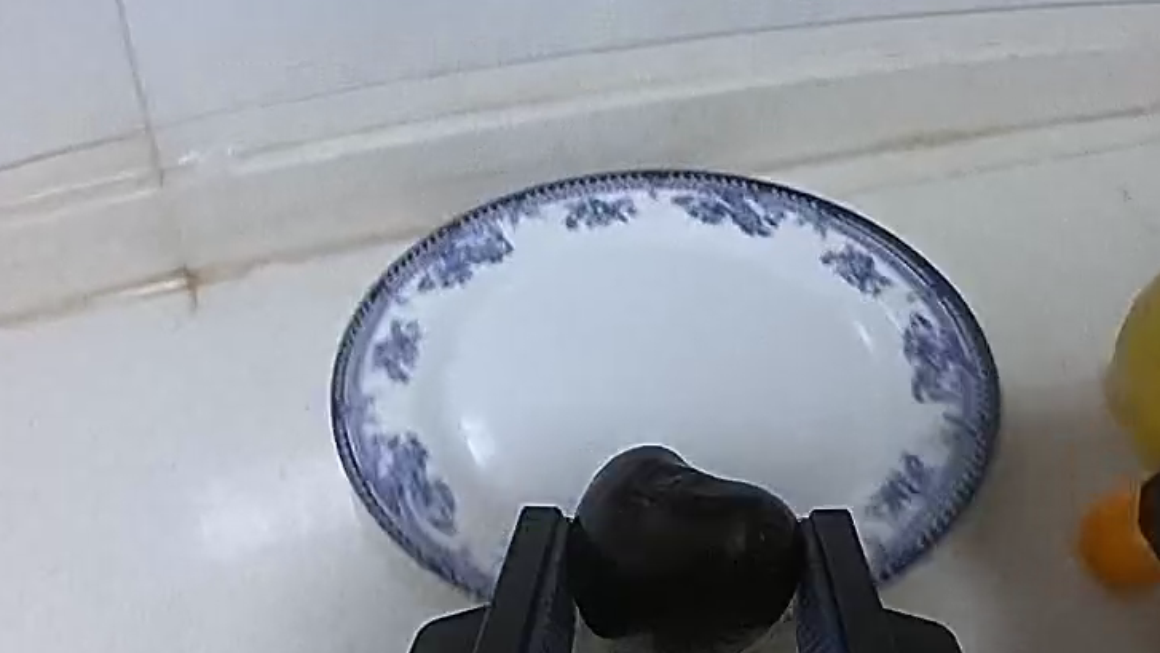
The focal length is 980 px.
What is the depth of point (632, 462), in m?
0.117
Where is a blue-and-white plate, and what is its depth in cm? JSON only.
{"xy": [441, 387], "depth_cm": 31.5}
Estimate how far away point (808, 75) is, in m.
0.420
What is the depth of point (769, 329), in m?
0.348
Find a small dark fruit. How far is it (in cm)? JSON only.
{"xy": [688, 562], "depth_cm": 10.8}
